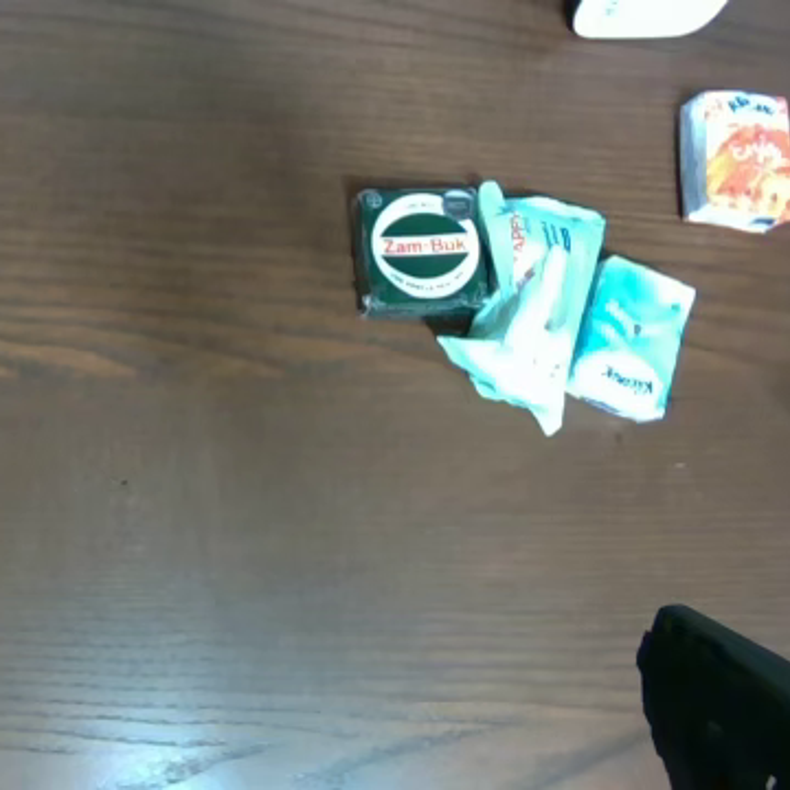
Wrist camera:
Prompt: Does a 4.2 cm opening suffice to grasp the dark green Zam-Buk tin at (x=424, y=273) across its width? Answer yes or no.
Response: No

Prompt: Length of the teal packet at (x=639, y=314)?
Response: 7.7 cm

